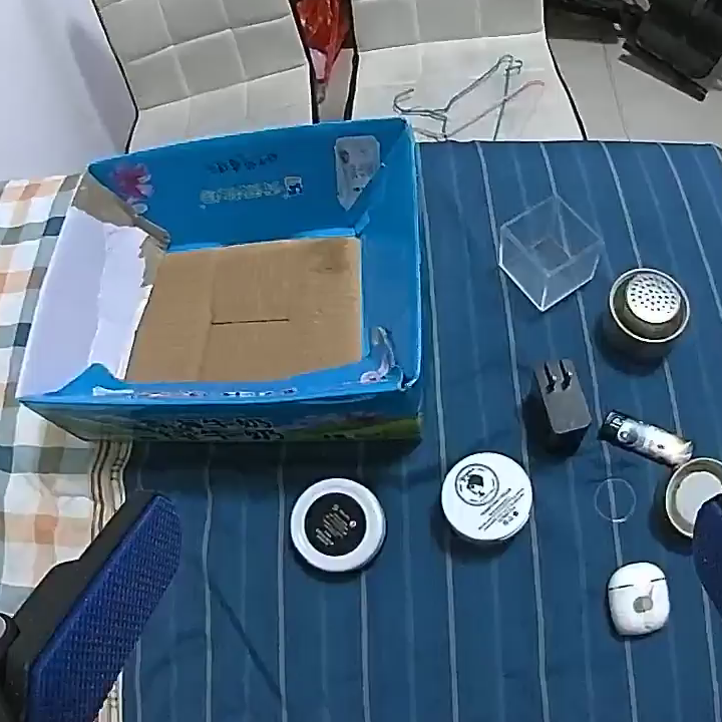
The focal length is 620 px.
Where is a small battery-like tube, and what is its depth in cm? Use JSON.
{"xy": [645, 437], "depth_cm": 47.0}
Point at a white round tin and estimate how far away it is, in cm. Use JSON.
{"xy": [486, 497], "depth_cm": 43.4}
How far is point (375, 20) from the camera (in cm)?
112.9
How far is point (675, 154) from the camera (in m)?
0.61
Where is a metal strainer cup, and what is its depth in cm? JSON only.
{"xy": [649, 307], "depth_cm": 47.8}
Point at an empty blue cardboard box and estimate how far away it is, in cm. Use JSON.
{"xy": [398, 261], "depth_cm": 48.6}
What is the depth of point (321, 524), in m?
0.44
